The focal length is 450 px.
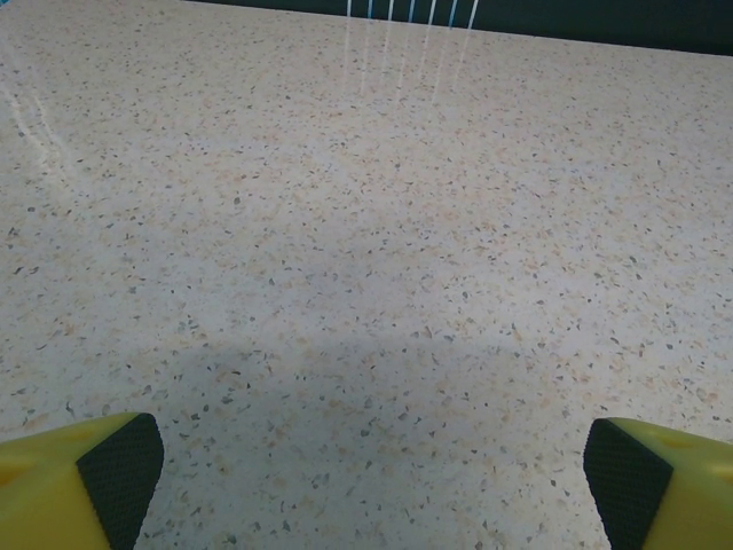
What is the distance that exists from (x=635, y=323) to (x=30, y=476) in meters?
0.227

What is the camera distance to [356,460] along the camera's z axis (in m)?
0.159

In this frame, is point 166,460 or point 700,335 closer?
point 166,460

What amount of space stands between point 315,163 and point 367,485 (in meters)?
0.178

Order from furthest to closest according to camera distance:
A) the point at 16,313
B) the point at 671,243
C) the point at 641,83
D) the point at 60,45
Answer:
1. the point at 641,83
2. the point at 60,45
3. the point at 671,243
4. the point at 16,313

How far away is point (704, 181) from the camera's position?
285 mm

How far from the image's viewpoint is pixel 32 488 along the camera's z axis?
6.2 centimetres

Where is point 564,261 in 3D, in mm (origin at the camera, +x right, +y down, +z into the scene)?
(102, -6, 229)

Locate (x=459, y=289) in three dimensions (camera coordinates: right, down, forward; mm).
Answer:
(44, 7, 212)

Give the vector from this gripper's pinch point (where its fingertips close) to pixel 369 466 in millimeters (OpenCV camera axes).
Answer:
(0, 34, 65)

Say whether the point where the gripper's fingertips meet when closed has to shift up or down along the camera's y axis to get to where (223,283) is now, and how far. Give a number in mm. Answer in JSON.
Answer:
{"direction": "up", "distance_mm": 30}

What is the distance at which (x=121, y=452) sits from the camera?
8.0 cm

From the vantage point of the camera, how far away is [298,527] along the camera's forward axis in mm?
144

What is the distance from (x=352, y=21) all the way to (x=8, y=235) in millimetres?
317

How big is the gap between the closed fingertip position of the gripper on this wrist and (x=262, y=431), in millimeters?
83

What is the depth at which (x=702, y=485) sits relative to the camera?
63 millimetres

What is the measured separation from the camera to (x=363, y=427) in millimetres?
167

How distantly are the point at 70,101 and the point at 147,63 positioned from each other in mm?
63

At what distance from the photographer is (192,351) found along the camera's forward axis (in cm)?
18.1

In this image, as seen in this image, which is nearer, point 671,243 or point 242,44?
point 671,243

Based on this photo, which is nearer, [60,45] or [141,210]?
[141,210]

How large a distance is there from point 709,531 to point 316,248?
0.182 m

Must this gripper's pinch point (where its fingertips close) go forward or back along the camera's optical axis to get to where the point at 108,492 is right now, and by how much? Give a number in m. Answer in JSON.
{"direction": "back", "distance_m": 0.017}

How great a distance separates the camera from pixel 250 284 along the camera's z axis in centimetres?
20.4

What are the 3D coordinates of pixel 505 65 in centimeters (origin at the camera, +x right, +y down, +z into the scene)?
(11.4, -17.1, 36.3)

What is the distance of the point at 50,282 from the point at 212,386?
0.304 feet

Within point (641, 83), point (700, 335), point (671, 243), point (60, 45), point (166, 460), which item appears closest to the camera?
point (166, 460)
